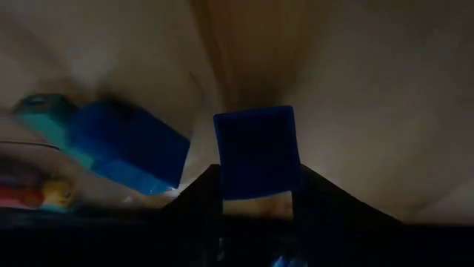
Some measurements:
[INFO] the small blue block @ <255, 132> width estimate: 29 mm
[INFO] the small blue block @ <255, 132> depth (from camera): 91 mm
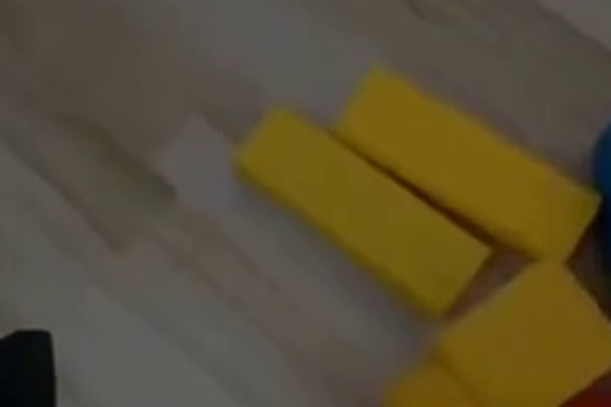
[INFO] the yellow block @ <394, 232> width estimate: 22 mm
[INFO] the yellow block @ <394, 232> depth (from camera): 238 mm
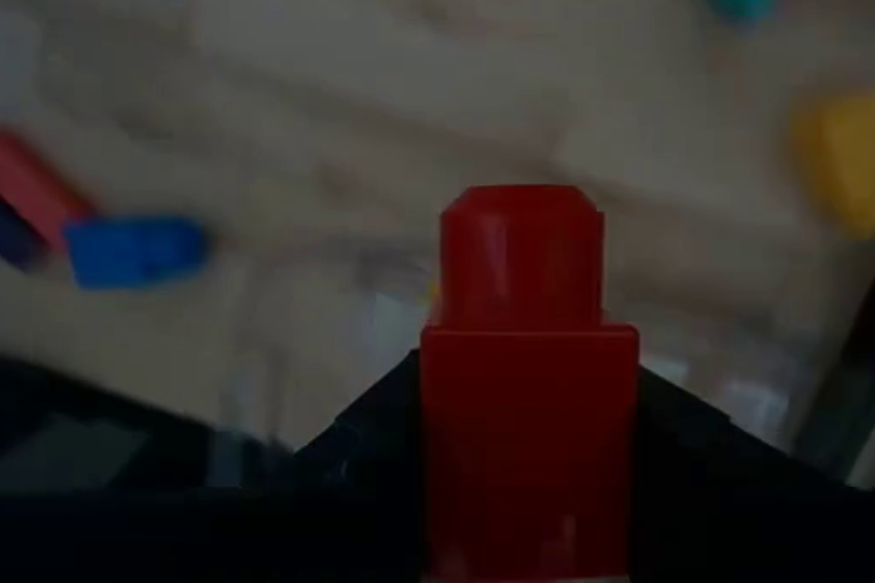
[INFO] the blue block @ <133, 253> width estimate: 34 mm
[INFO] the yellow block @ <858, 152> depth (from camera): 226 mm
